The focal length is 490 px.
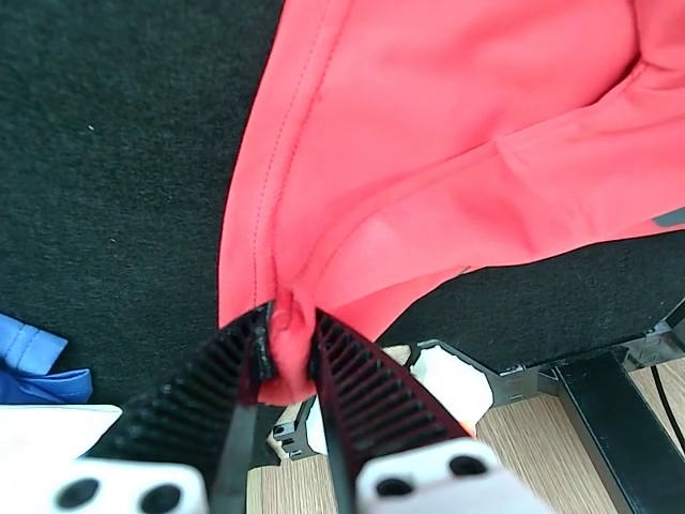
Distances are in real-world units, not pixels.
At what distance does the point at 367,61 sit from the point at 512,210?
0.265 feet

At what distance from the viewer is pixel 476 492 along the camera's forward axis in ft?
0.239

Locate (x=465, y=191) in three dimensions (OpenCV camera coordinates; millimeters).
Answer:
(50, -22, 182)

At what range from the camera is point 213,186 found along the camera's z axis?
17.5 cm

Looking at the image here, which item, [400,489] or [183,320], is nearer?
[400,489]

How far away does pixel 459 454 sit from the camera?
8.1cm

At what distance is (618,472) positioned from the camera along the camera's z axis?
233 millimetres

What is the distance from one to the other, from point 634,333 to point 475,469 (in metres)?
0.243

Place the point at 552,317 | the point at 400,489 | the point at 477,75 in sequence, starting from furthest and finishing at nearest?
the point at 552,317 > the point at 477,75 > the point at 400,489

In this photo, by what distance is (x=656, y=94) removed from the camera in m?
0.169

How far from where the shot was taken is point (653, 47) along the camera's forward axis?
0.157 m

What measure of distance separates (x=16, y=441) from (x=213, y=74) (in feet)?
0.614

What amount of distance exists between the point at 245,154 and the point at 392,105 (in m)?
0.052

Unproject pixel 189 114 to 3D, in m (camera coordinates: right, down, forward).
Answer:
(-0.045, -0.044, 0.157)

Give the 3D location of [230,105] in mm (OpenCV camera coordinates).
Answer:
(-32, -47, 157)

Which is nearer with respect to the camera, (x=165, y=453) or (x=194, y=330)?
(x=165, y=453)

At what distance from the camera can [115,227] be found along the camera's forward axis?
0.599 feet

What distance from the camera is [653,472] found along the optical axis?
0.752 feet

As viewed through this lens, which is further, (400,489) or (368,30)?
(368,30)

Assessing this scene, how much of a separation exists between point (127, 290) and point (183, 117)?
0.275 ft

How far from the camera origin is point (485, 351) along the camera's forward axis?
0.872 feet

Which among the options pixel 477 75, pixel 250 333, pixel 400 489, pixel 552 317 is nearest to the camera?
pixel 400 489

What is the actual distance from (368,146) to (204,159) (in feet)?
0.186
